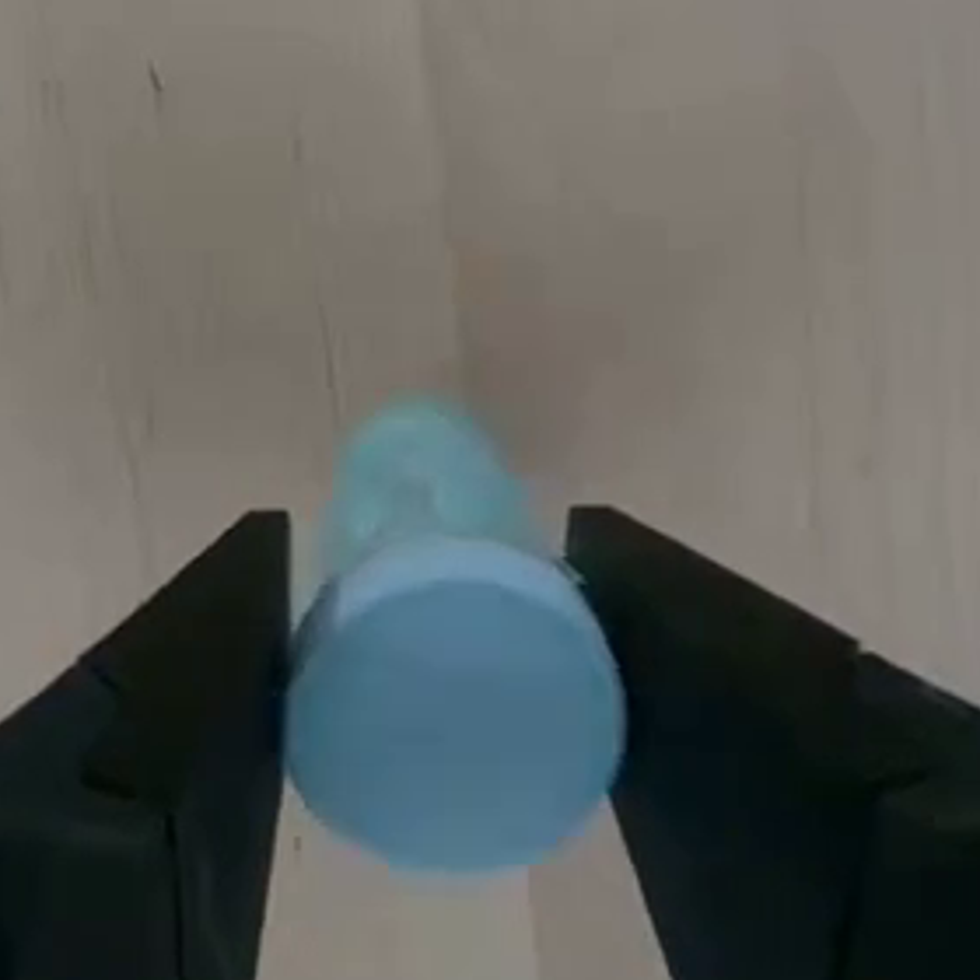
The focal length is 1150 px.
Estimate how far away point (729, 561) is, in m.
0.161
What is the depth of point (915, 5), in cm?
14.5
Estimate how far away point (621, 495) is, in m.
0.159
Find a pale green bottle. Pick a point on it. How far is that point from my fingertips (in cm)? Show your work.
Where the fingertips would meet: at (437, 561), depth ~ 10.9 cm
Pale green bottle: at (439, 635), depth ~ 8.4 cm
Ahead = object depth - fingertip depth = 8.4 - 10.9 = -2.5 cm
Right of the fingertips ~ -0.2 cm
Down from the fingertips ~ 0.1 cm
Total distance = sqrt(ahead**2 + right**2 + down**2) = sqrt((-2.5)**2 + (-0.2)**2 + 0.1**2) = 2.5 cm
